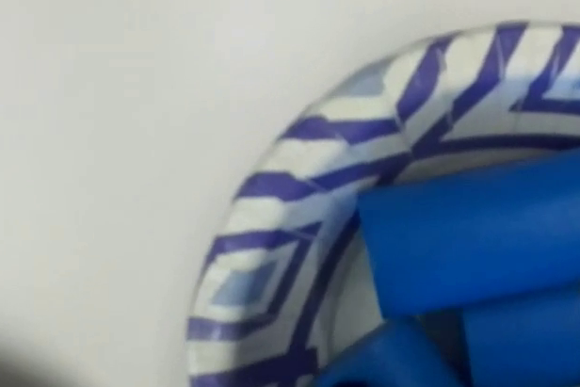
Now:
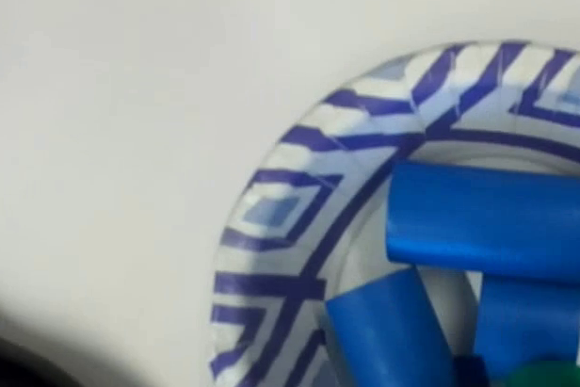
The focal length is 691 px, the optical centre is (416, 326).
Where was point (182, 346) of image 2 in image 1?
[160, 378]
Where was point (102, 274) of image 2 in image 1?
[58, 279]
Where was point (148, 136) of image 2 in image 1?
[138, 109]
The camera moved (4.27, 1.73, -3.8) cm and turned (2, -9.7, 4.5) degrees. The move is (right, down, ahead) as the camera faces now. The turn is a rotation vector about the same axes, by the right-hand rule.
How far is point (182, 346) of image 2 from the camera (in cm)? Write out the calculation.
Match in image 1: (160, 378)
Lens distortion: small
Corrected for the turn = (160, 378) rotated by (-2, 9.7, -4.5) degrees = (291, 414)
Shift in x = 291 - 182 = 109 px
Pixels from centre = 291 - 416 = -125 px
Depth = (focal length × move right - pixels from centre × move ahead) / shift = (691 × 4.27 - (-125) × (-3.8)) / 109 = (2950.57 - 475) / 109 = 2475.57 / 109 = 22.7 cm
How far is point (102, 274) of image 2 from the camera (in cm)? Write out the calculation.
Match in image 1: (58, 279)
Lens distortion: small
Corrected for the turn = (58, 279) rotated by (-2, 9.7, -4.5) degrees = (194, 327)
Shift in x = 194 - 102 = 92 px
Pixels from centre = 194 - 416 = -222 px
Depth = (focal length × move right - pixels from centre × move ahead) / shift = (691 × 4.27 - (-222) × (-3.8)) / 92 = (2950.57 - 843.6) / 92 = 2106.97 / 92 = 22.9 cm
